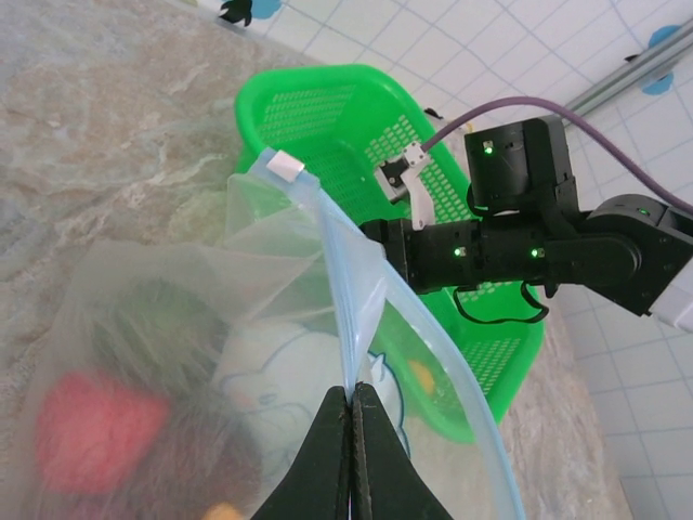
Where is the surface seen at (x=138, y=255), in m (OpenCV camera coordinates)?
(-0.166, -0.006, 0.338)

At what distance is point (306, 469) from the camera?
0.061 metres

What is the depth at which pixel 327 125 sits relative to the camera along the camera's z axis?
51.2 cm

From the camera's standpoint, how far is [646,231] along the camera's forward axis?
26.2 cm

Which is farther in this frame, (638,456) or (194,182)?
(638,456)

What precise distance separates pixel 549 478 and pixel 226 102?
0.607m

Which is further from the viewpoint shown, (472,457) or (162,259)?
(472,457)

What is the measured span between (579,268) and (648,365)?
0.556 meters

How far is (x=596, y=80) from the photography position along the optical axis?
30.53 inches

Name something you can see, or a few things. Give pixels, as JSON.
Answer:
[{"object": "zip-top bag", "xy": [162, 356]}]

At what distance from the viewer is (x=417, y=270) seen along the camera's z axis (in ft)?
1.177

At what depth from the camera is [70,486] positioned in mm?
239

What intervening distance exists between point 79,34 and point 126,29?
0.159 ft

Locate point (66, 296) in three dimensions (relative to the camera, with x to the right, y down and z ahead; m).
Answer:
(-0.198, 0.024, 0.299)

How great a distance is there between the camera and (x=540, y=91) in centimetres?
77.9

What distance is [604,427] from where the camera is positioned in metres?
0.730

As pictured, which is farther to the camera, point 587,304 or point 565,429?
point 587,304

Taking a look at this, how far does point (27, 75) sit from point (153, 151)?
4.28 inches
